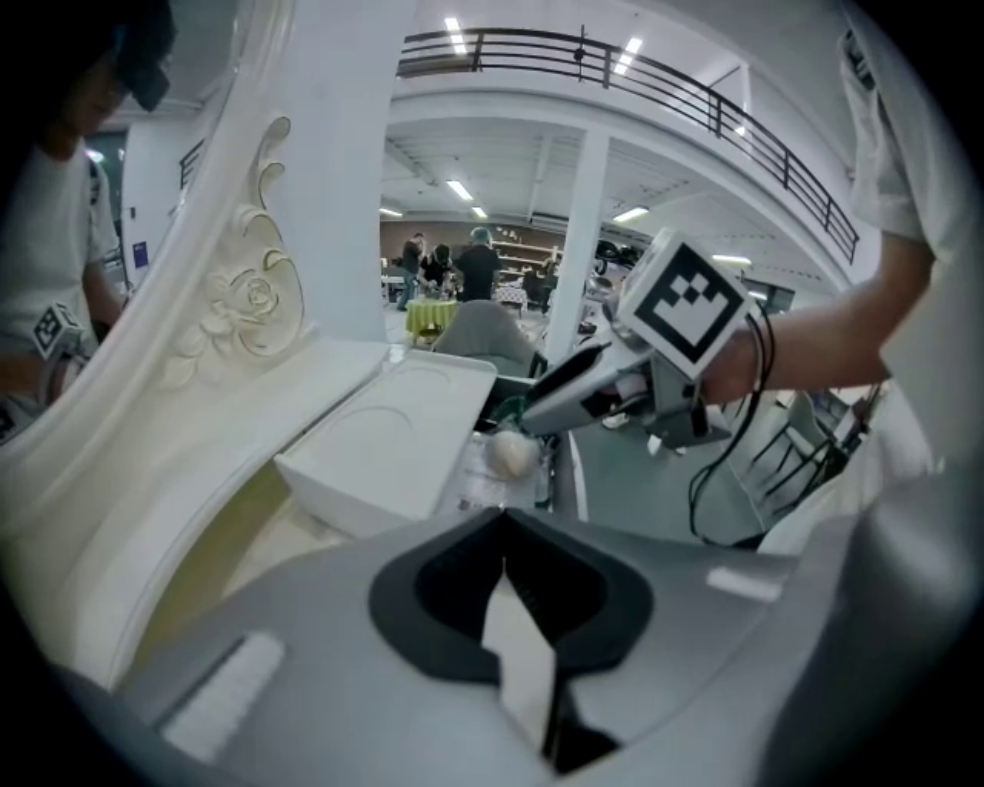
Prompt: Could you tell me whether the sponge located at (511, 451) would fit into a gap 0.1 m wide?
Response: Yes

